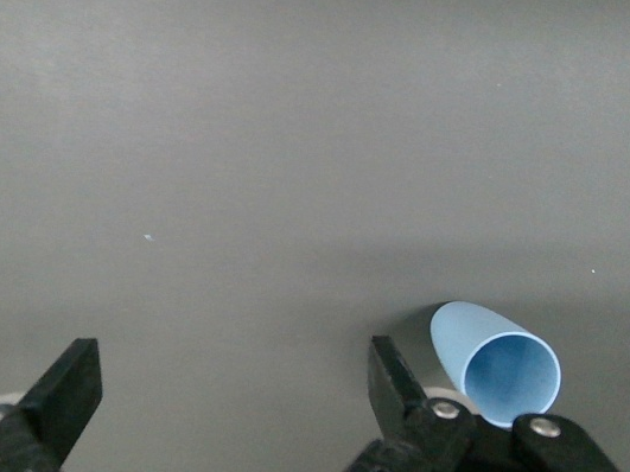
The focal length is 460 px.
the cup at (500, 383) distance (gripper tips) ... 32.0 centimeters
